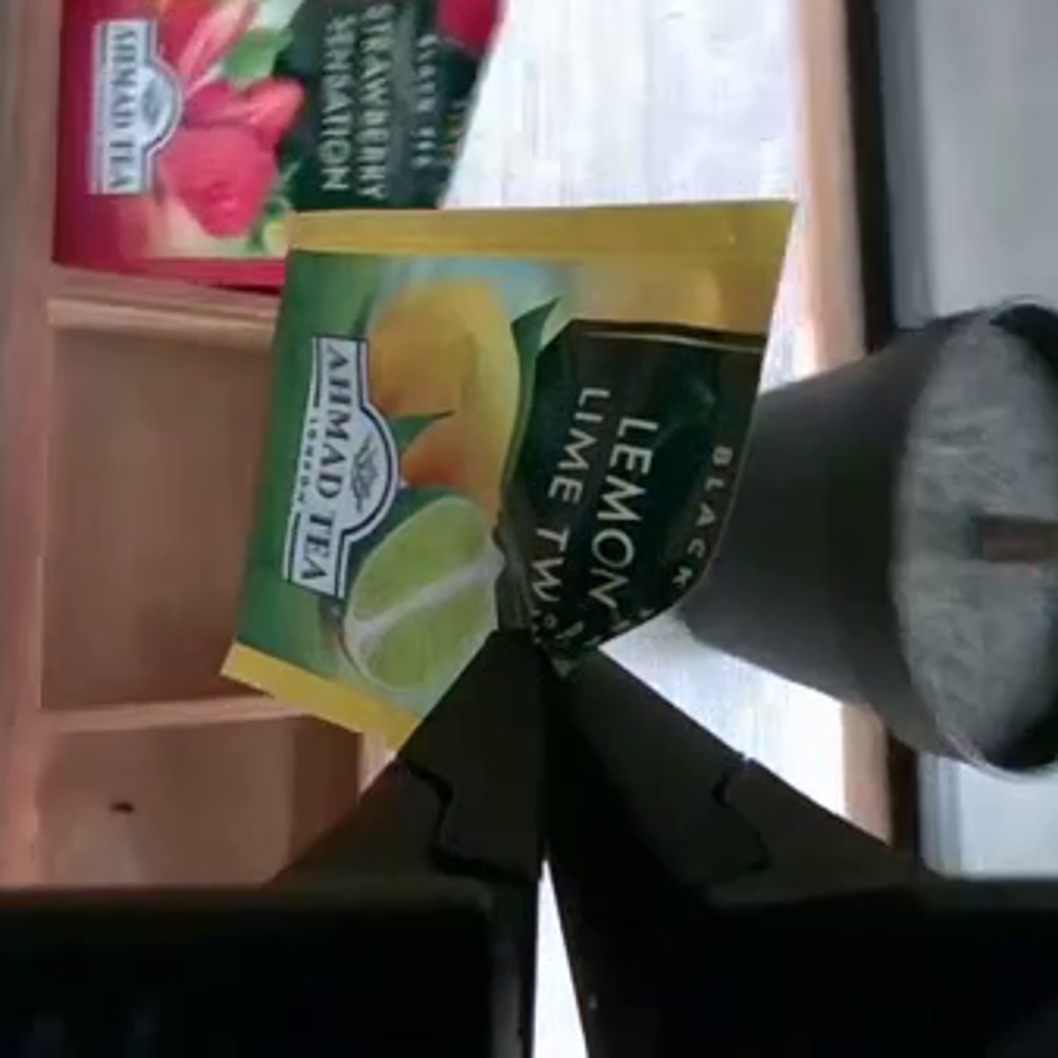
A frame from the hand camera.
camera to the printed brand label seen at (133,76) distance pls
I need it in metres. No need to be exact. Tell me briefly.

0.18 m or so.

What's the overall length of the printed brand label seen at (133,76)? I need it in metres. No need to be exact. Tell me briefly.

0.03 m or so.

